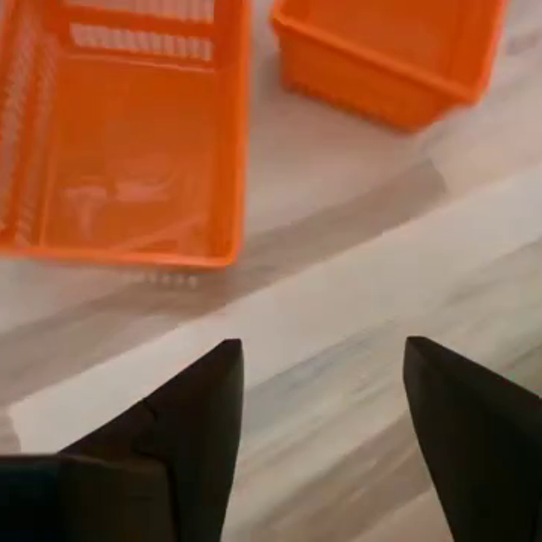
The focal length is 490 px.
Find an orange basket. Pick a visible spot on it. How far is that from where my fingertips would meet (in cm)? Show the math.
Where the fingertips would meet: at (323, 361), depth ≈ 11.0 cm
Orange basket: at (419, 80), depth ≈ 24.3 cm
Forward = object depth − fingertip depth = 24.3 − 11.0 = 13.3 cm
Right of the fingertips ≈ 6.0 cm
Down from the fingertips ≈ -11.7 cm
Distance = √(forward² + right² + down²) = √(13.3² + 6.0² + (-11.7)²) = 18.7 cm
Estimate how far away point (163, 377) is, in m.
0.243
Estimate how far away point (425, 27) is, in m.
0.313
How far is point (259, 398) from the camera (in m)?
0.247
